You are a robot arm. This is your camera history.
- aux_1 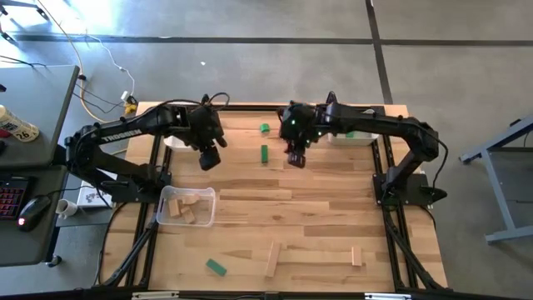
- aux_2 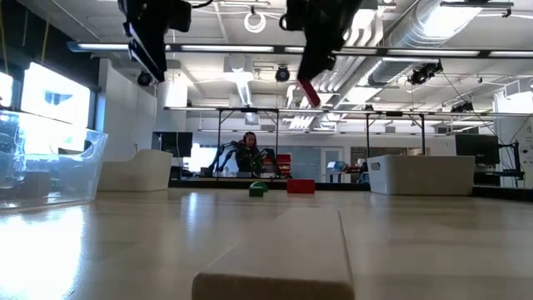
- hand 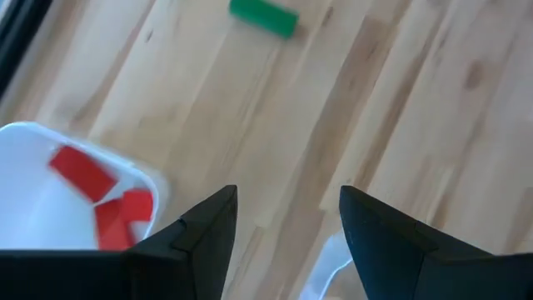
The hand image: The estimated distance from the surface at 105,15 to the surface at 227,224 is 12.6 in.
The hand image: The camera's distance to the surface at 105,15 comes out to 11.7 in.
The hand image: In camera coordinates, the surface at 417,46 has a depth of 12.7 in.
